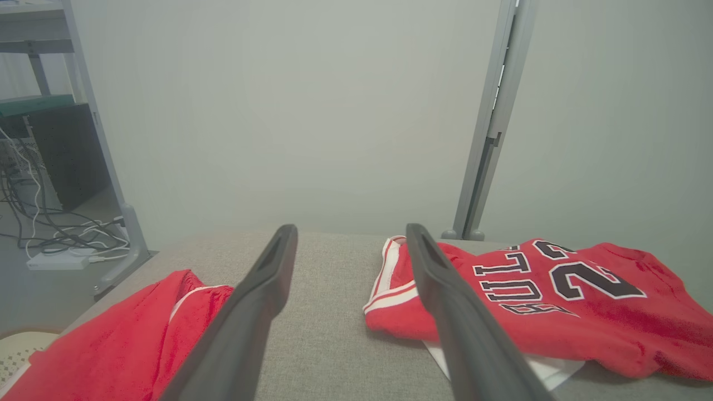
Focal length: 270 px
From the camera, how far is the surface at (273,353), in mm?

Estimated at 238 millimeters.

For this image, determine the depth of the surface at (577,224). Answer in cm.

The surface at (577,224) sits about 71.1 centimeters away.

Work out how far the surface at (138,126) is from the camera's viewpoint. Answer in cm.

The surface at (138,126) sits about 69.6 centimeters away.

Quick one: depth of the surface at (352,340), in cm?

25.2 centimeters from the camera.

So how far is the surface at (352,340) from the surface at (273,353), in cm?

Roughly 7.0 centimeters in a straight line.

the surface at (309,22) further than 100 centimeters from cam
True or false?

False

